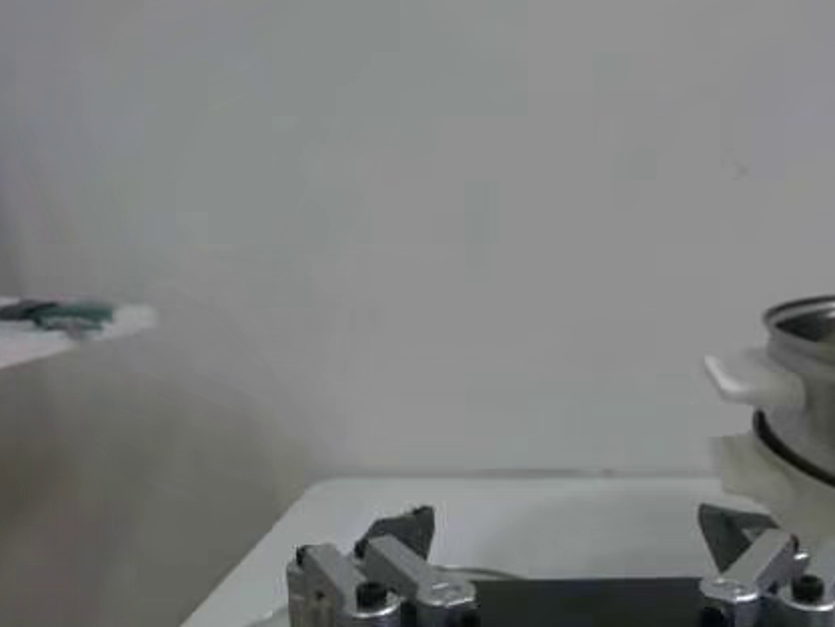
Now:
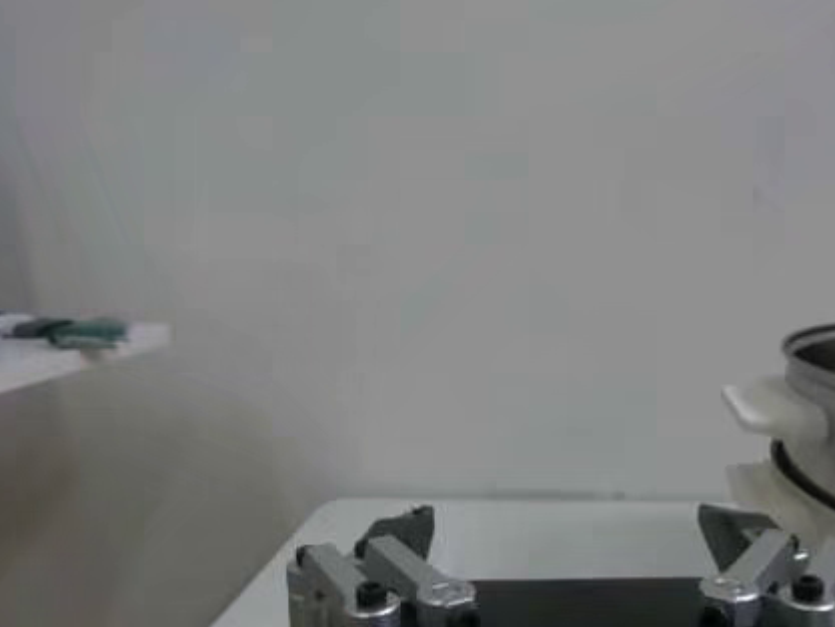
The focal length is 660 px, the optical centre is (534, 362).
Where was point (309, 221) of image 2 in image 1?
[295, 201]
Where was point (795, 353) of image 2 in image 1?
[777, 325]
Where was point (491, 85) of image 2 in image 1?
[476, 62]
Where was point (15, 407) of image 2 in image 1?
[3, 392]
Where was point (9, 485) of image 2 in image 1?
[0, 470]
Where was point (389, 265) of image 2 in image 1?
[376, 245]
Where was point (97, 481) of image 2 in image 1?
[88, 465]
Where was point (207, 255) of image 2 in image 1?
[193, 237]
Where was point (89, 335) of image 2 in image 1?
[73, 316]
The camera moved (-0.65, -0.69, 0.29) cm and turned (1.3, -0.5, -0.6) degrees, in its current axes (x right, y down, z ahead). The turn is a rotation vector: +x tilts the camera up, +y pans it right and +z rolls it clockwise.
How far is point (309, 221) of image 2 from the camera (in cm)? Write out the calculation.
Same point in image 1: (295, 201)
Lens distortion: small
Corrected for the turn = (295, 201) rotated by (-1.3, 0.5, 0.6) degrees = (304, 215)
Disparity in y = 215 - 221 = -6 px, too small to triangulate
Depth by eye ≈ 68.5 cm
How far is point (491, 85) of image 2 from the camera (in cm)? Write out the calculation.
Same point in image 1: (476, 62)
Lens distortion: small
Corrected for the turn = (476, 62) rotated by (-1.3, 0.5, 0.6) degrees = (485, 80)
Disparity in x = 485 - 491 = -6 px, too small to triangulate
Depth by eye ≈ 64.3 cm
